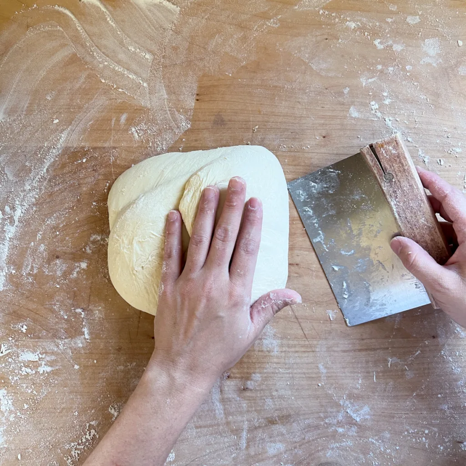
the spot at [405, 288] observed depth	0.41 metres
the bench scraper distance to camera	0.41 metres
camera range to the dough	0.37 metres
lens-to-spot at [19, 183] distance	0.44 metres
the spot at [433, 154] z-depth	0.43 metres
